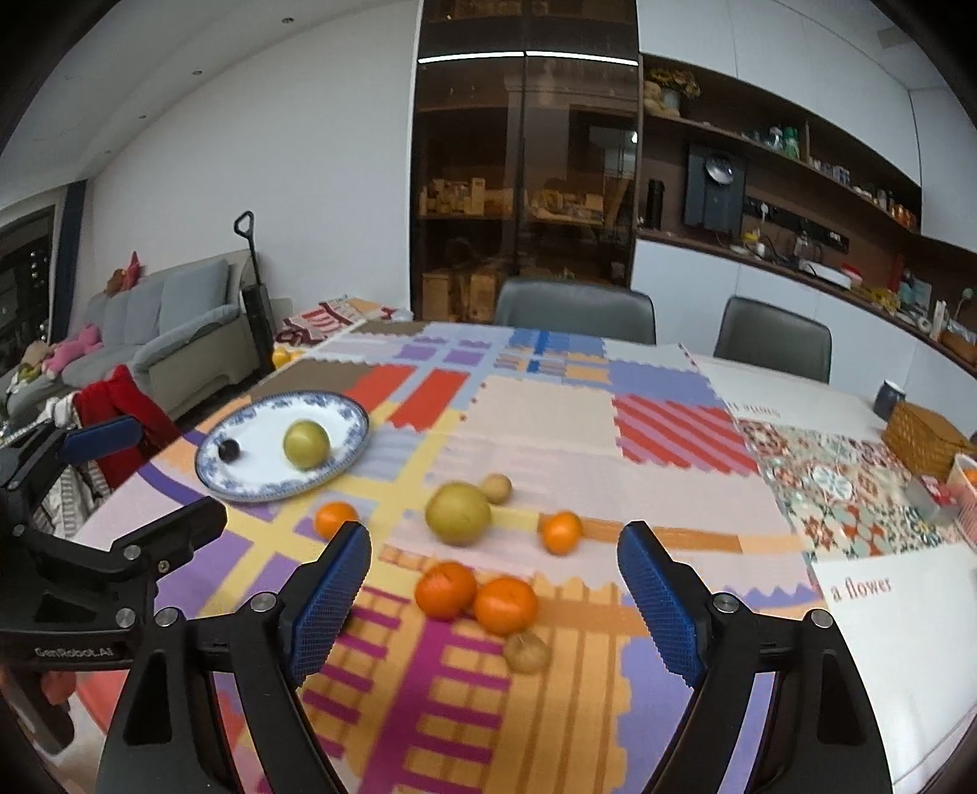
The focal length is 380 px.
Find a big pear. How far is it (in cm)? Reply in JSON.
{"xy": [458, 510], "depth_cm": 26.9}
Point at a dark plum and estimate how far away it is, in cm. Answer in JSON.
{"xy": [229, 450], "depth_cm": 34.1}
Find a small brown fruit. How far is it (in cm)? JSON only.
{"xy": [525, 651], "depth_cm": 18.8}
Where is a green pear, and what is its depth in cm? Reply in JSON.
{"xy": [306, 444], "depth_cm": 33.1}
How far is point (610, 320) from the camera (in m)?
0.803
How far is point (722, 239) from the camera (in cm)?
129.0
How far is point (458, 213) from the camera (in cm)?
130.5
